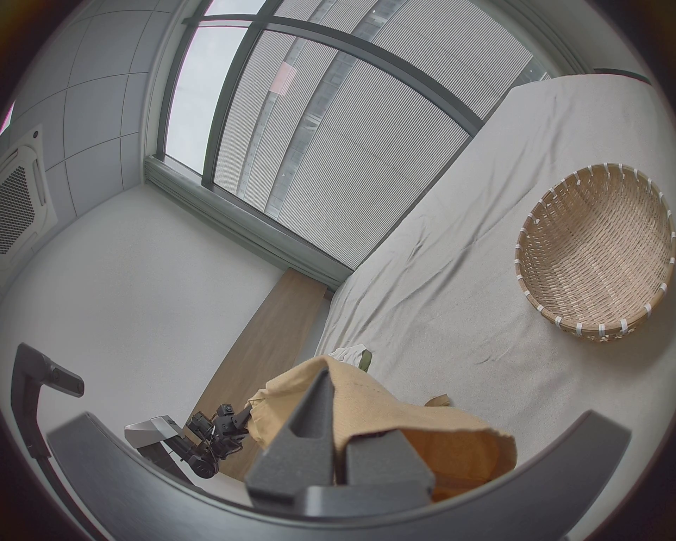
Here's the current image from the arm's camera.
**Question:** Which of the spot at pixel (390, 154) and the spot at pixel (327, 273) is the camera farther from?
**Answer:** the spot at pixel (327, 273)

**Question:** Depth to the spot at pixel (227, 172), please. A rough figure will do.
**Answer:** about 136cm

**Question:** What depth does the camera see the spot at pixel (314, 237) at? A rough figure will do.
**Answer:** about 152cm

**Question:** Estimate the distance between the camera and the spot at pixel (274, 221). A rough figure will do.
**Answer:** about 154cm

